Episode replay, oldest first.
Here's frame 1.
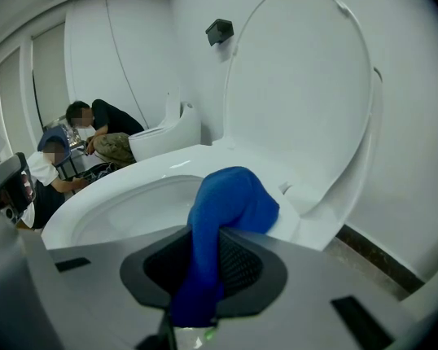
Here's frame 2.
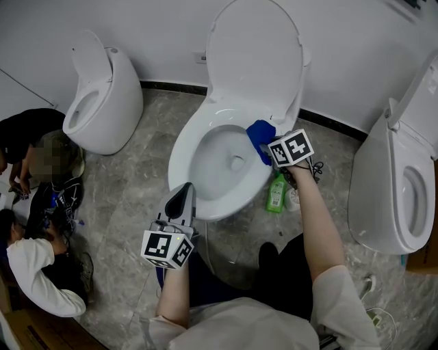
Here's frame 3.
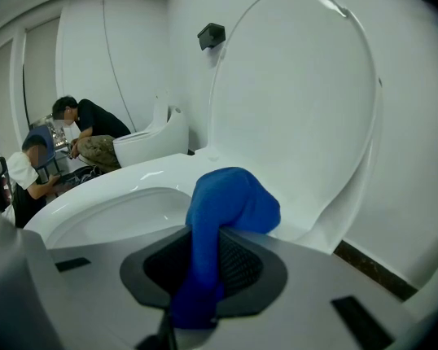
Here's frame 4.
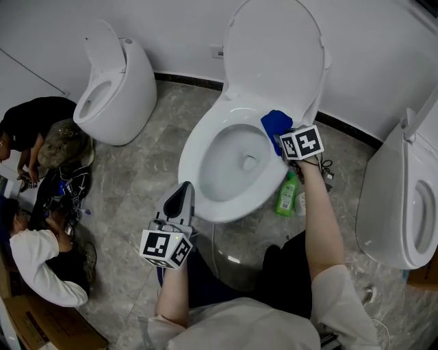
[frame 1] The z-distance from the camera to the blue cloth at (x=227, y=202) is 0.11 m.
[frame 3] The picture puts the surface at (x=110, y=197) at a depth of 0.22 m.
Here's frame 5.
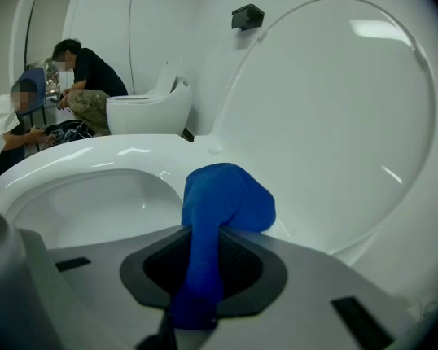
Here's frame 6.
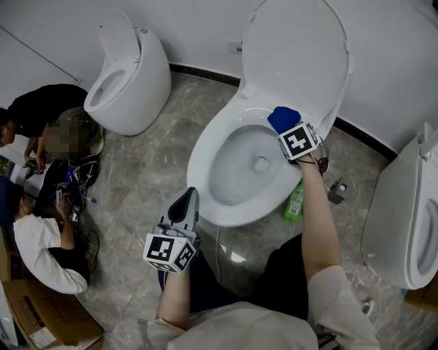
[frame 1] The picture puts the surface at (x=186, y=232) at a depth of 0.09 m.
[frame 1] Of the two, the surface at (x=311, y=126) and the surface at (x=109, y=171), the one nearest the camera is the surface at (x=311, y=126).
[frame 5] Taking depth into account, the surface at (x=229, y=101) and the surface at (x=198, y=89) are 0.99 m apart.
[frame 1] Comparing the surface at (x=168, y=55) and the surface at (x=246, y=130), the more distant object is the surface at (x=168, y=55).
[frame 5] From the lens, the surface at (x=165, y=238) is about 0.08 m away.
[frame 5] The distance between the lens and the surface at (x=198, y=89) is 0.99 m.
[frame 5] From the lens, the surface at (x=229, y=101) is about 0.26 m away.
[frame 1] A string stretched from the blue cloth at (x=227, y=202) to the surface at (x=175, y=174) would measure 0.22 m.
